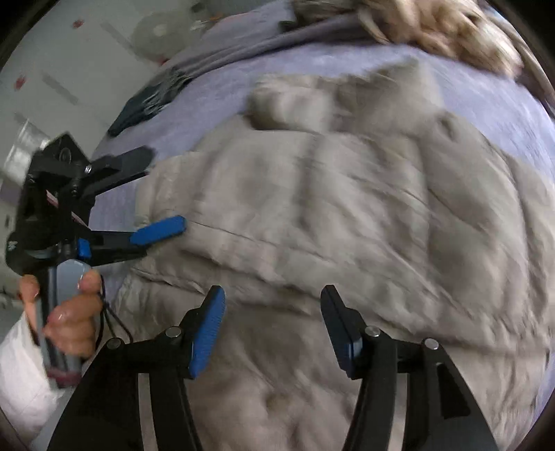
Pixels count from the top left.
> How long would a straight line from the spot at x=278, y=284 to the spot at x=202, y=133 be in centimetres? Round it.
28 cm
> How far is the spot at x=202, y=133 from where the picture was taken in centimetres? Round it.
31 cm
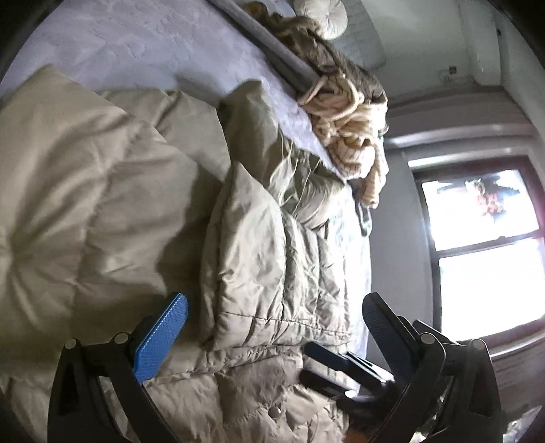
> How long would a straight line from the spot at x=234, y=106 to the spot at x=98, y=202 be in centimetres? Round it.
15 cm
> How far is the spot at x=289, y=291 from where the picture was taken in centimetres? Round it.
20 cm
